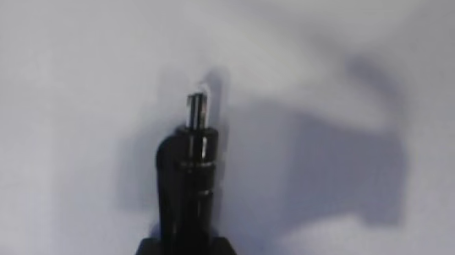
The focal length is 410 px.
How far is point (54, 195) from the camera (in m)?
0.121
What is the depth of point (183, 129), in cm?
10.5
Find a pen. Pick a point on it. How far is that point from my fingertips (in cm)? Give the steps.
Where the fingertips would meet: pixel (181, 250), depth ≈ 12.1 cm
Pen: pixel (187, 154), depth ≈ 10.4 cm
Ahead = object depth − fingertip depth = 10.4 − 12.1 = -1.7 cm
Right of the fingertips ≈ 0.2 cm
Down from the fingertips ≈ -2.8 cm
Total distance = √(ahead² + right² + down²) = √((-1.7)² + 0.2² + (-2.8)²) = 3.3 cm
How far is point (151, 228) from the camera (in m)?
0.121
